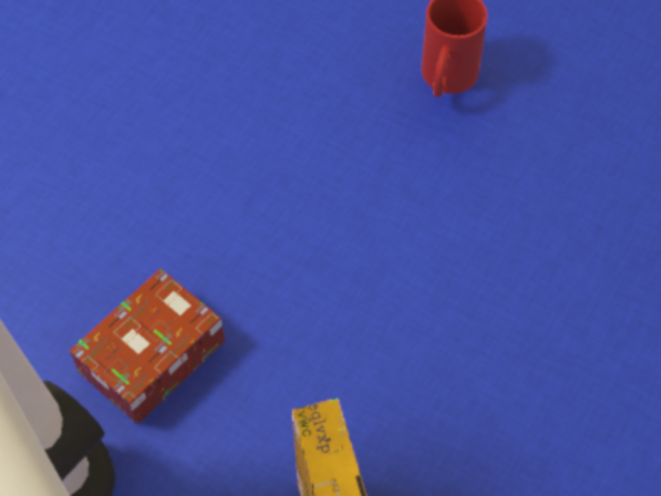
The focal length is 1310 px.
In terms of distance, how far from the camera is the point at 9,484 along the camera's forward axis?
0.735 meters

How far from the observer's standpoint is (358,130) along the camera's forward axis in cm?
143.2

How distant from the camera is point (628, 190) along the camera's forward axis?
1.392 metres

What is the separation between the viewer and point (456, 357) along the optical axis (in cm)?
129.6

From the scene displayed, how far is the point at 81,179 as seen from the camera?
1401mm

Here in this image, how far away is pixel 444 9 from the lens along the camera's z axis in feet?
4.673

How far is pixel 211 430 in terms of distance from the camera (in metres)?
1.259
